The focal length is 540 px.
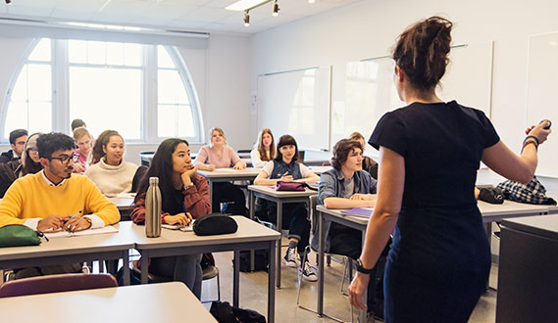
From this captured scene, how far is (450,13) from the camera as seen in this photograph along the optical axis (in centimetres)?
591

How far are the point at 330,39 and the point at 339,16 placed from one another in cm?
38

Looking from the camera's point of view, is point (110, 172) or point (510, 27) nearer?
point (110, 172)

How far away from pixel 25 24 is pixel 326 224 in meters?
7.51

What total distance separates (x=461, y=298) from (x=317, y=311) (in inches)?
96.3

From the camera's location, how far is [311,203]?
13.2ft

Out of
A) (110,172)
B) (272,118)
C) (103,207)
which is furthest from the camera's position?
(272,118)

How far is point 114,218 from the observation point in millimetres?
3058

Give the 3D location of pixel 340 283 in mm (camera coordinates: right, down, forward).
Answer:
(526, 1039, 4608)

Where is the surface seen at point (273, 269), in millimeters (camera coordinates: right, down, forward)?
(-31, 569, 2853)

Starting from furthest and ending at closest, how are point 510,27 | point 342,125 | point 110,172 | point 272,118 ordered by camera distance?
point 272,118 > point 342,125 > point 510,27 > point 110,172

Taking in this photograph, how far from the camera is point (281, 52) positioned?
962 centimetres

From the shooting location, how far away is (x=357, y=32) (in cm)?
751

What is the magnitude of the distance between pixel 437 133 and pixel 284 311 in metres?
2.64

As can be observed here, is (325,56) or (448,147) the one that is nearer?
(448,147)

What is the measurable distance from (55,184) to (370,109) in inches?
191

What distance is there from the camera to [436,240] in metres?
1.55

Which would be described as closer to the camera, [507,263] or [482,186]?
[507,263]

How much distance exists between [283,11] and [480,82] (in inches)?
147

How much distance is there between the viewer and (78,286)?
1963mm

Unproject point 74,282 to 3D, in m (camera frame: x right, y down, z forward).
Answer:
(-0.73, 0.43, 1.96)

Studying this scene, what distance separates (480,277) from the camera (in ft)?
5.24

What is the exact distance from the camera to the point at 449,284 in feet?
5.10
